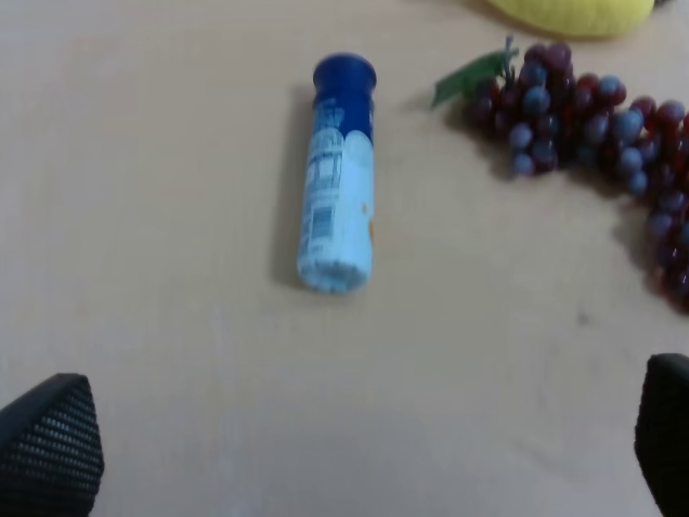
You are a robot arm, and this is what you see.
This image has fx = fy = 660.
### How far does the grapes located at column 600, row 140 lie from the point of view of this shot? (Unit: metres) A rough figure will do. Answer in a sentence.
From the viewpoint of this photo, the grapes located at column 600, row 140 is 0.46 metres away.

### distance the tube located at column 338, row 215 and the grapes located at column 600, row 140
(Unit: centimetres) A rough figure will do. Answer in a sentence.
The grapes located at column 600, row 140 lies at a distance from the tube located at column 338, row 215 of about 19 centimetres.

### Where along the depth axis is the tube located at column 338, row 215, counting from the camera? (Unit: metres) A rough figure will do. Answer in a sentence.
In camera coordinates, the tube located at column 338, row 215 has a depth of 0.43 metres.

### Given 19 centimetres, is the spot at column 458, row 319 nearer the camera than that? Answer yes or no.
no

